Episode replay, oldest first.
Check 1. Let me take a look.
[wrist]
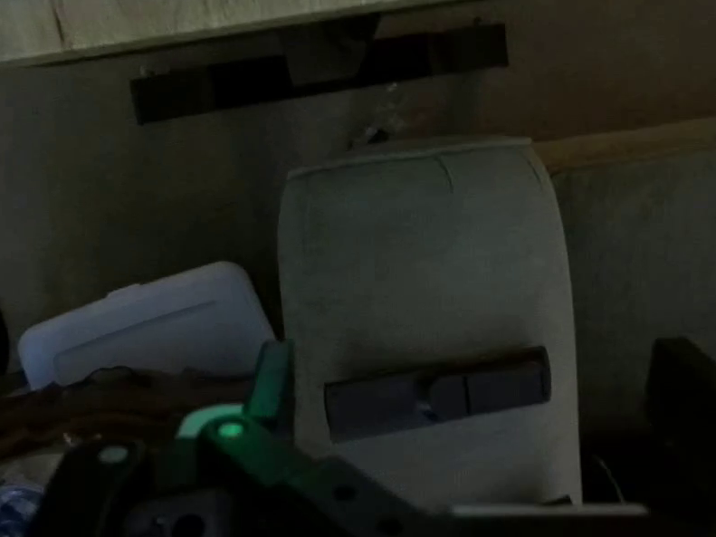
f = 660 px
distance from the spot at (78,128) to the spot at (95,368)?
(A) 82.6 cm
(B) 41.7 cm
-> B
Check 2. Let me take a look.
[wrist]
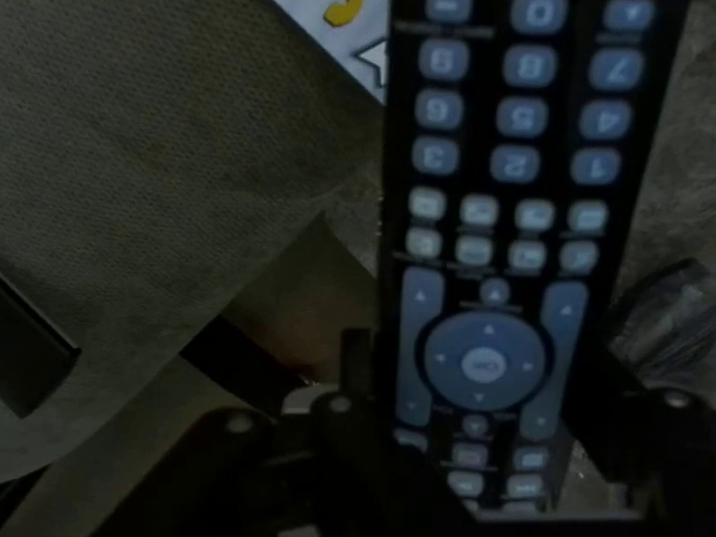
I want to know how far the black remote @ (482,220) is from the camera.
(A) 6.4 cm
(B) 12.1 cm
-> B
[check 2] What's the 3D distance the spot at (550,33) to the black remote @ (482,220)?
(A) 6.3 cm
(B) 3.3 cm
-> B
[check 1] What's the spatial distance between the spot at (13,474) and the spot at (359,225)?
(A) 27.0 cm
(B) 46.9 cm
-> B
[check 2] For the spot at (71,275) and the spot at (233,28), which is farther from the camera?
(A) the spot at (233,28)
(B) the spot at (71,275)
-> B
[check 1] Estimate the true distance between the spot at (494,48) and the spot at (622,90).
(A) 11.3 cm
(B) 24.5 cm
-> B
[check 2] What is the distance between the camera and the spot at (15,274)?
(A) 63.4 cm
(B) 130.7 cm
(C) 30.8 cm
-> C
